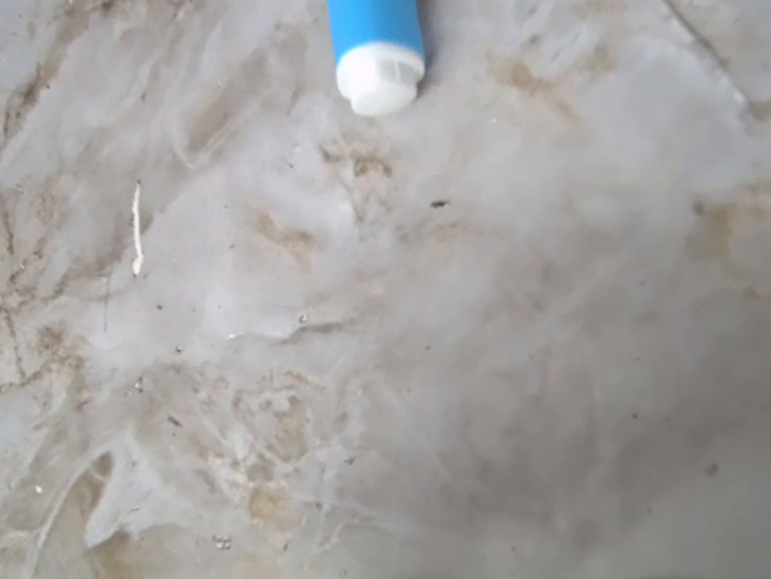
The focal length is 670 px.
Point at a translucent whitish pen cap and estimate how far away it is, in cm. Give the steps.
Pixel: (377, 71)
Edge pixels: (336, 78), (421, 78)
Size in pixels = 421 - 336 = 85 px
Physical size ~ 1.4 cm
Distance = focal length * physical size / size in pixels = 670 * 1.4 / 85 = 11.0 cm
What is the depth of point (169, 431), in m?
0.15
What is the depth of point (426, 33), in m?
0.12
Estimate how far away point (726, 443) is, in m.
0.10
